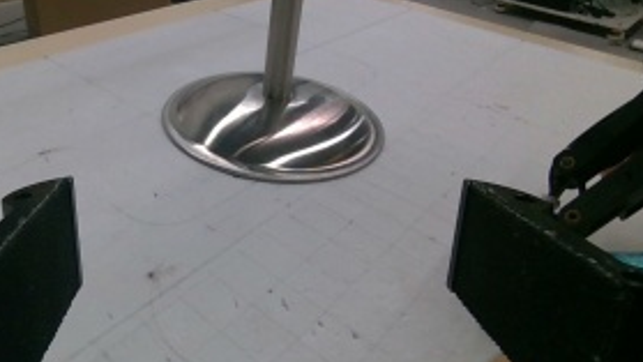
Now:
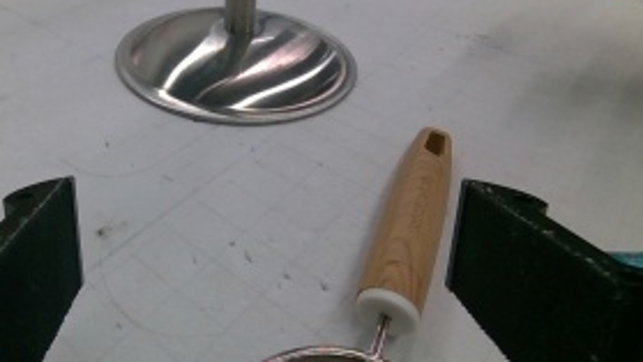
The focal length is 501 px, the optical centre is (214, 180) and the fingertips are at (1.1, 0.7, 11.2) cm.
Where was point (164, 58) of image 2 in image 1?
[206, 117]
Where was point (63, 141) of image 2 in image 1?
[116, 191]
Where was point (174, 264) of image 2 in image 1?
[217, 306]
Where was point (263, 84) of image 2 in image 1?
[297, 144]
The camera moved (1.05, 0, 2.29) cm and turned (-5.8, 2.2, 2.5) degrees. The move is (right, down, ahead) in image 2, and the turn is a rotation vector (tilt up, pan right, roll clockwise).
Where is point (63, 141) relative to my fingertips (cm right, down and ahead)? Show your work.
In image 1: (116, 191)
Lens distortion: small
Without the rotation = (116, 191) rotated by (5.8, -2.2, -2.5) degrees = (95, 145)
Shift in x = 95 - 63 = 32 px
Pixels from centre = 95 - 214 = -119 px
Depth = (focal length * move right - pixels from centre * move ahead) / shift = (501 * 1.05 - (-119) * 2.29) / 32 = (526.05 - (-272.51)) / 32 = 798.56 / 32 = 25.0 cm
Right of the camera = (x - centre x) * depth / focal length = (63 - 214) * 25.0 / 501 = -7.5 cm
Down from the camera = (y - centre y) * depth / focal length = (141 - 180) * 25.0 / 501 = -1.9 cm
From the fingertips = (right, down, depth) - fingertips = (-7.5, -1.9, 25.0) - (1.1, 0.7, 11.2) = (-8.6, -2.6, 13.8) cm
Between the fingers? no
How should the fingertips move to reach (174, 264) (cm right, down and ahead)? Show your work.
In image 1: (217, 306)
Lens distortion: small
Without the rotation = (217, 306) rotated by (5.8, -2.2, -2.5) degrees = (202, 253)
Shift in x = 202 - 174 = 28 px
Pixels from centre = 202 - 214 = -12 px
Depth = (focal length * move right - pixels from centre * move ahead) / shift = (501 * 1.05 - (-12) * 2.29) / 28 = (526.05 - (-27.48)) / 28 = 553.53 / 28 = 19.8 cm
Right of the camera = (x - centre x) * depth / focal length = (174 - 214) * 19.8 / 501 = -1.6 cm
Down from the camera = (y - centre y) * depth / focal length = (264 - 180) * 19.8 / 501 = 3.3 cm
From the fingertips = (right, down, depth) - fingertips = (-1.6, 3.3, 19.8) - (1.1, 0.7, 11.2) = (-2.7, 2.6, 8.6) cm
Between the fingers? no
